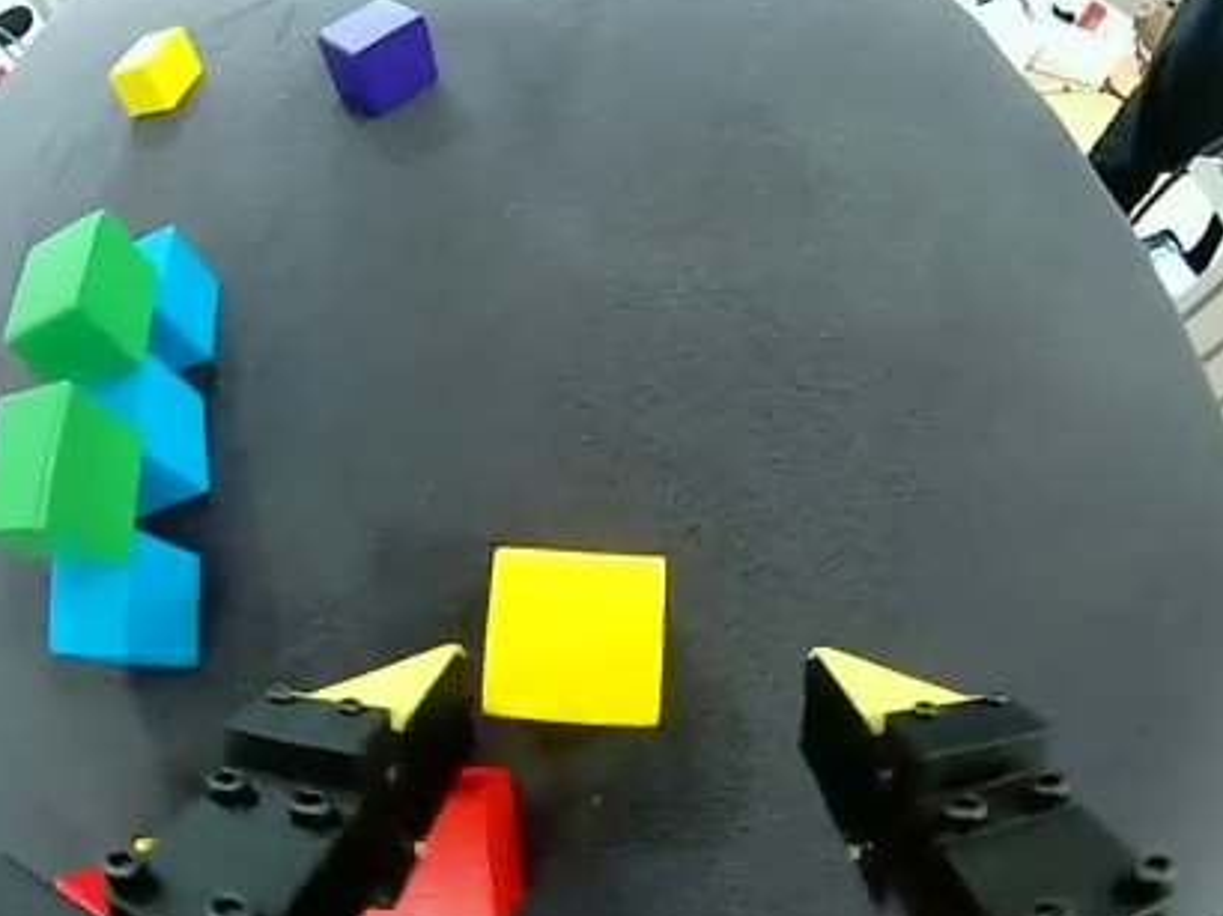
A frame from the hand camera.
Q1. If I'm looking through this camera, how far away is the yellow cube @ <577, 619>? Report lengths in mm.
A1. About 107mm

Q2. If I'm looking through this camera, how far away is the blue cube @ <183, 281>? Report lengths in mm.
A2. About 141mm

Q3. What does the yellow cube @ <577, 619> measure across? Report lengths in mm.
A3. About 31mm

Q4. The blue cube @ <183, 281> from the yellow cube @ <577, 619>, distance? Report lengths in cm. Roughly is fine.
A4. About 14cm

